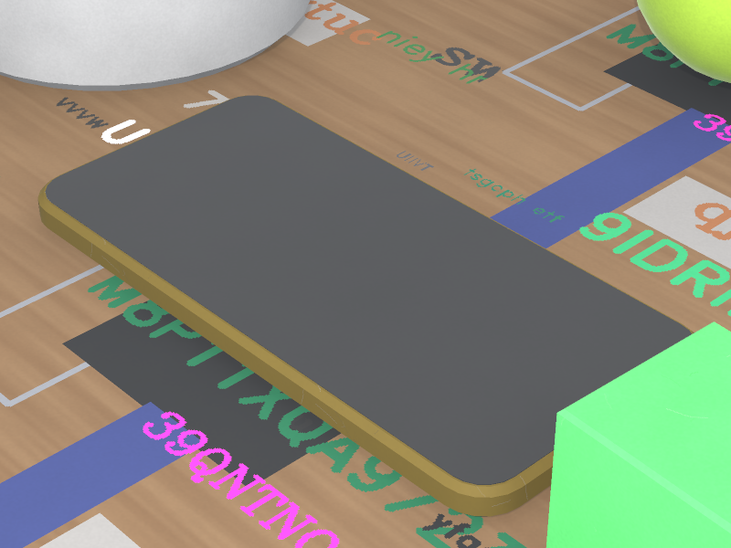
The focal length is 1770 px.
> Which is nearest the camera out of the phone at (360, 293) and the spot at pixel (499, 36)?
phone at (360, 293)
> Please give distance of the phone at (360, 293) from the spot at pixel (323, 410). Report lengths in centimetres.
4
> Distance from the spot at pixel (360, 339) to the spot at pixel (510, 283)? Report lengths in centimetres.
4
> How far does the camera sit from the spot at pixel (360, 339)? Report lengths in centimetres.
39
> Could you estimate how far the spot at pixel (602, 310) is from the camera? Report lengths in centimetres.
39
